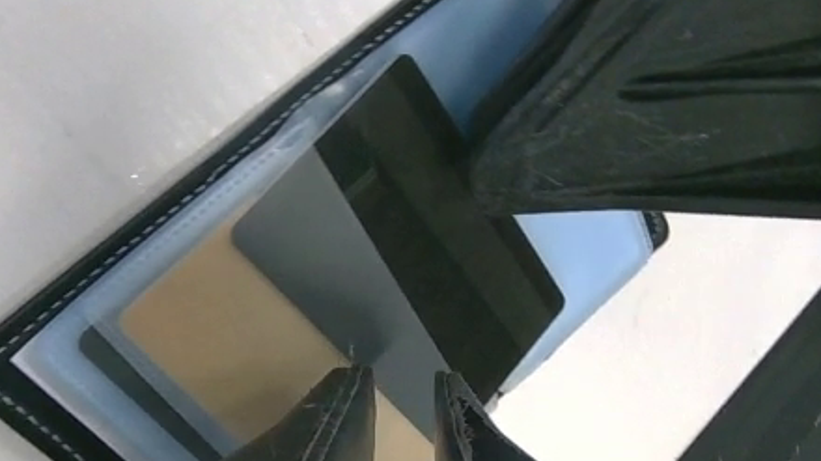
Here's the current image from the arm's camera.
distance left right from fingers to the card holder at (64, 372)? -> Left 61mm
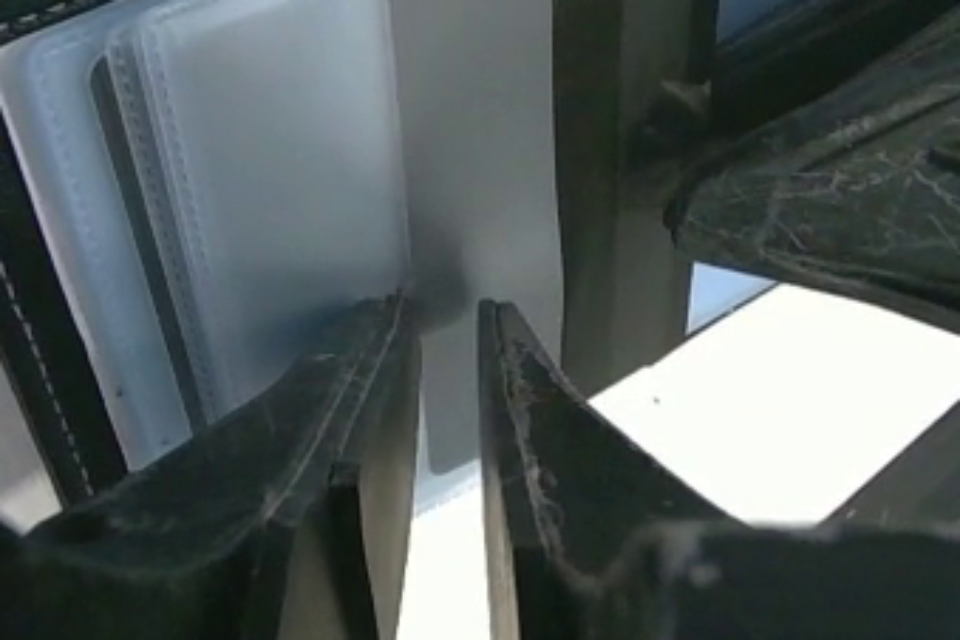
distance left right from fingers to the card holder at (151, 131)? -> Left 31mm
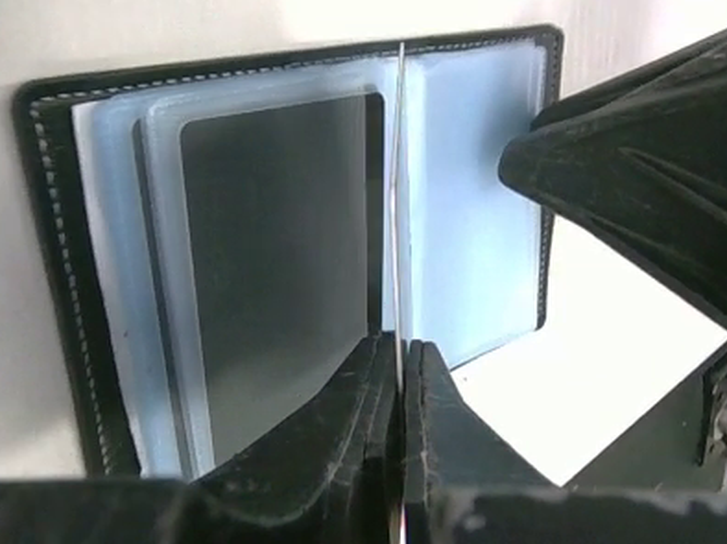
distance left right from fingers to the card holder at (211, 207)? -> Left 42mm
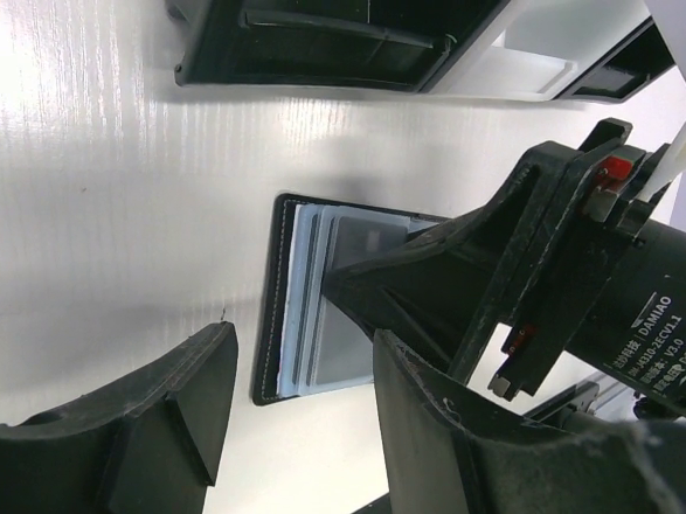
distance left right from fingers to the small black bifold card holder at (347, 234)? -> Right 19mm
